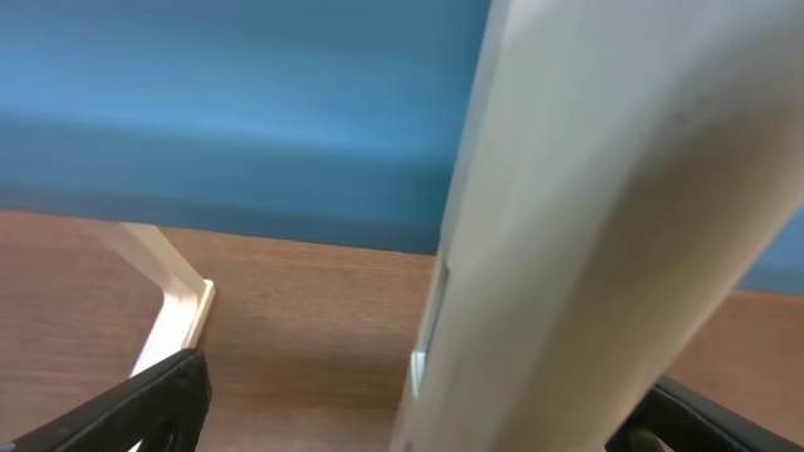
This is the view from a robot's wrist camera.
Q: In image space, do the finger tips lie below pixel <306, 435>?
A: No.
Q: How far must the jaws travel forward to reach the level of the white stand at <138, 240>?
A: 0.103 metres forward.
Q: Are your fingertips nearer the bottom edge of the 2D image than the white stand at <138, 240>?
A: Yes.
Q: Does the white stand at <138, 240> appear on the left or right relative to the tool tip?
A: Left for the white stand at <138, 240>.
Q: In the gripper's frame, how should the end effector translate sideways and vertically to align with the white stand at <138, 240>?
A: It's 0.133 metres left and 0.029 metres down.
